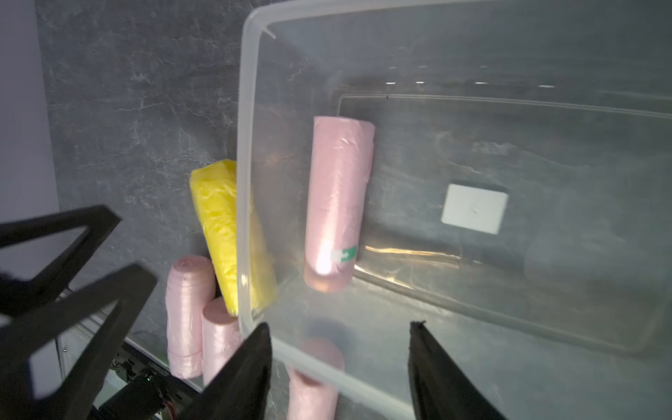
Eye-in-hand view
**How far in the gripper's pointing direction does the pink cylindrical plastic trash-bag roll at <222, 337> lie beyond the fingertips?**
Roughly 105 millimetres.

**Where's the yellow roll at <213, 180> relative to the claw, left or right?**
Looks like left.

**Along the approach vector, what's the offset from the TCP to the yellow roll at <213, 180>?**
133 millimetres from the fingertips.

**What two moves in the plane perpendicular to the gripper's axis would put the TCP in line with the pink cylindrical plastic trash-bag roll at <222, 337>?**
To center the pink cylindrical plastic trash-bag roll at <222, 337> on the tool axis, the gripper moves 126 millimetres to the left and 146 millimetres down.

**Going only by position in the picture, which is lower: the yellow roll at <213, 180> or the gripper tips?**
The gripper tips are lower in the picture.

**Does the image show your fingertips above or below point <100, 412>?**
The fingertips appear above point <100, 412> in the image.

